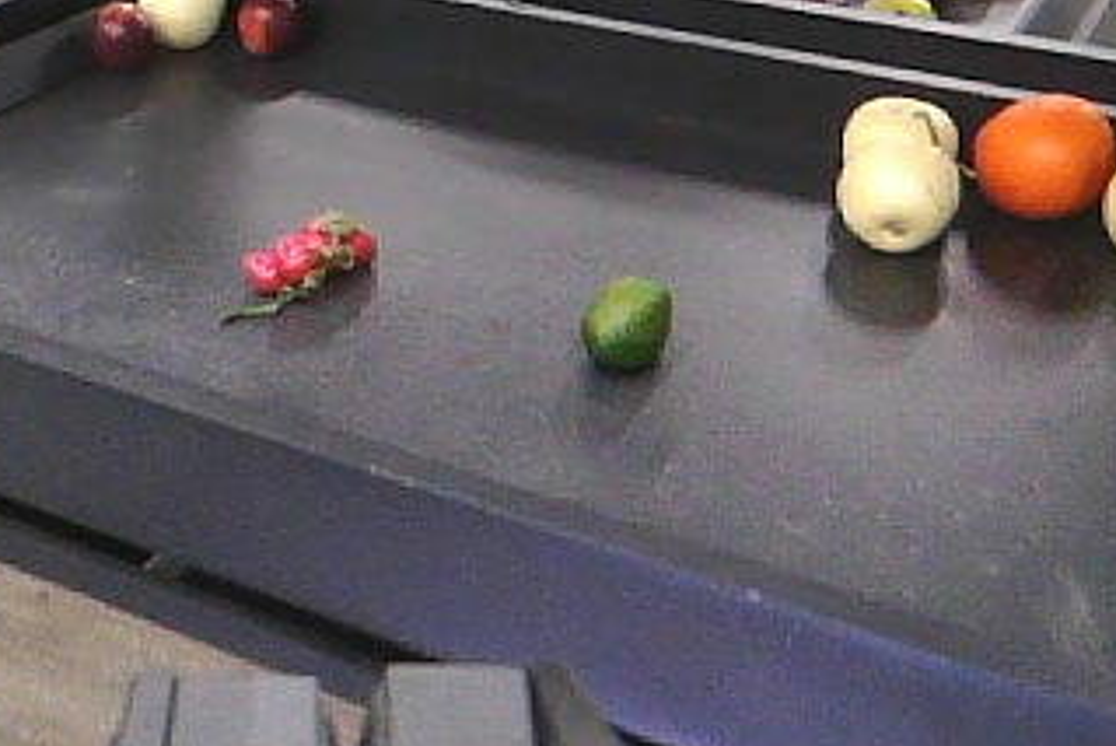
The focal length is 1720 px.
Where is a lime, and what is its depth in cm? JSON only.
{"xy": [627, 320], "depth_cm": 104.2}
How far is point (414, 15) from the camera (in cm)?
152.8
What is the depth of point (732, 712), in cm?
79.3
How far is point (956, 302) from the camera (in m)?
1.151
